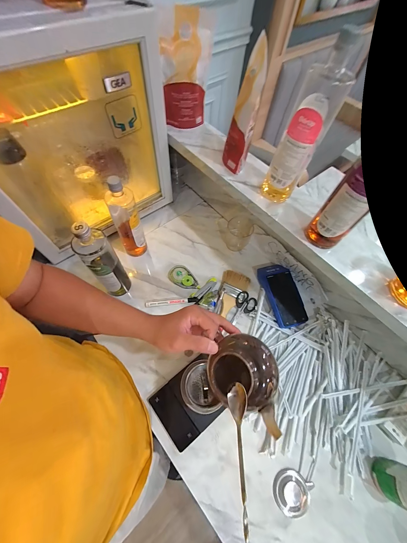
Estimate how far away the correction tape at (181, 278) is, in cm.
66.8
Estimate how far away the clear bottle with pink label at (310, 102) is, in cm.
39.5
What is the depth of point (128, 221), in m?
0.564
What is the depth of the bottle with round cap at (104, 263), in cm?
52.9
